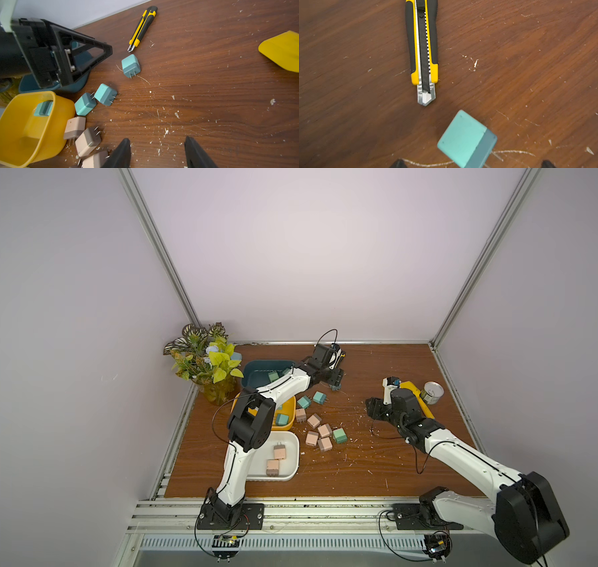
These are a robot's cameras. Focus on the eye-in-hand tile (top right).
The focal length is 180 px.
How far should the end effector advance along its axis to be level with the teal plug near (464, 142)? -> 5.6 centimetres
